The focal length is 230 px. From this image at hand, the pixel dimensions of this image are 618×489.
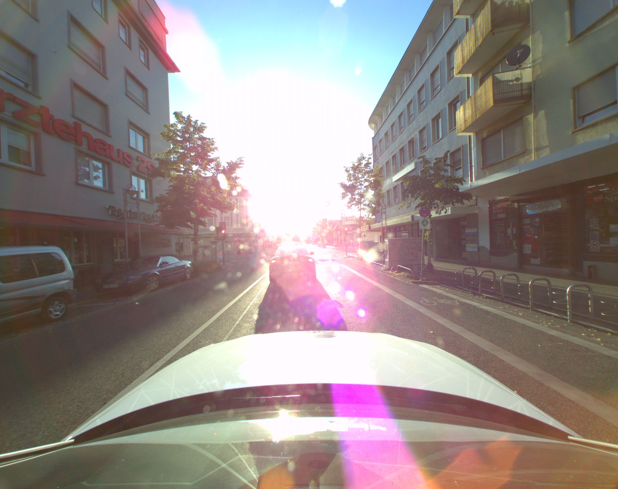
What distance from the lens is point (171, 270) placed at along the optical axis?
999 centimetres

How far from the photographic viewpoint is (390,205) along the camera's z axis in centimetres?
2424

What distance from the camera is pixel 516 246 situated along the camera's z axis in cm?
1029

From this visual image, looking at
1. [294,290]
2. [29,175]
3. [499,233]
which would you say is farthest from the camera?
[499,233]

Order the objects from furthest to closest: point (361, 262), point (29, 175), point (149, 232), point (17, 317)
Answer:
point (361, 262)
point (149, 232)
point (29, 175)
point (17, 317)

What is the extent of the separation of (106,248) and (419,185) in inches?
612

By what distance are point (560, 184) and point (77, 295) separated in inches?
604

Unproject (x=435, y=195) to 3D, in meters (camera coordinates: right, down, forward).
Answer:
(4.74, -1.84, 9.02)

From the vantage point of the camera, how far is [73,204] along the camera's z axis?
1048 cm

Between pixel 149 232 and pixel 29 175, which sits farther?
pixel 149 232

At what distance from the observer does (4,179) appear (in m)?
8.09

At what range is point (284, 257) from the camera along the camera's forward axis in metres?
8.52

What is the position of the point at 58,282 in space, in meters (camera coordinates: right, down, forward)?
(-6.04, 0.92, 5.47)

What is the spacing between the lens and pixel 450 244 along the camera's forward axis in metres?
16.4

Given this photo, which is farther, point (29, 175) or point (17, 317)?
point (29, 175)

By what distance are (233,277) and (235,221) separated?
118 ft

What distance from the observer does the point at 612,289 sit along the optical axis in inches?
241

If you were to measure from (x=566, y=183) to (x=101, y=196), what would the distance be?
20.4 metres

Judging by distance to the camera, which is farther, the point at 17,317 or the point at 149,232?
the point at 149,232

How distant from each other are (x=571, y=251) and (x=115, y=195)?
20.9 m

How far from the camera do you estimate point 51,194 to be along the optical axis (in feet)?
31.6

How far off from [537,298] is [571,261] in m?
4.35

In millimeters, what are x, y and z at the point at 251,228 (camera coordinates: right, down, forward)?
(-12329, -2832, 46378)
